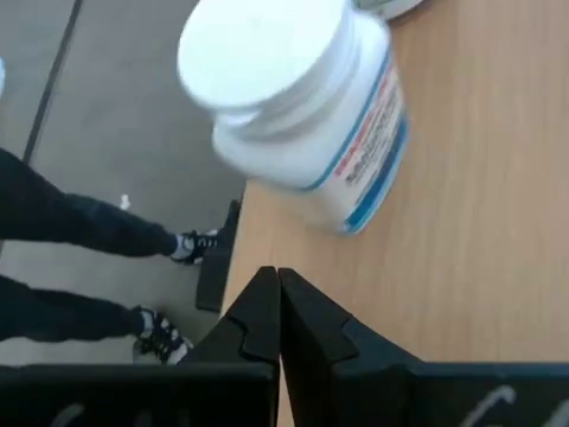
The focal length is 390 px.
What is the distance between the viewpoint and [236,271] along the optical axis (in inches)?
6.17

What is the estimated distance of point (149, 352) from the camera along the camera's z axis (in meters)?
1.173

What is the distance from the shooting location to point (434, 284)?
0.128 meters

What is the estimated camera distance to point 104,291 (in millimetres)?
1274

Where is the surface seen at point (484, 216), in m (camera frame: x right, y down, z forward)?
(0.063, 0.001, 0.129)

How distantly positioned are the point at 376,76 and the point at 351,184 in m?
0.032

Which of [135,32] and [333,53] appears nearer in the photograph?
[333,53]

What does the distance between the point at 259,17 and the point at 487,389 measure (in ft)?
0.242

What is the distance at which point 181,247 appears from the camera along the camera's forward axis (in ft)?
3.924

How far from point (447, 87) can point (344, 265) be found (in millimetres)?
74

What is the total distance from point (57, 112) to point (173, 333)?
127.6 centimetres

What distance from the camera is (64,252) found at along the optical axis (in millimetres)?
1381

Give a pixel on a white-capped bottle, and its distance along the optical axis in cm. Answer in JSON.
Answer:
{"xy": [300, 113], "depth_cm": 8.8}

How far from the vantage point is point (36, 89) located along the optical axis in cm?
185.1

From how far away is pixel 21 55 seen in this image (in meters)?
1.997

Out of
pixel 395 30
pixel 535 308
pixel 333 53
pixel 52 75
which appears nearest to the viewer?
pixel 333 53

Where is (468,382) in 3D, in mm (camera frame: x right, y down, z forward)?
(17, 15, 36)
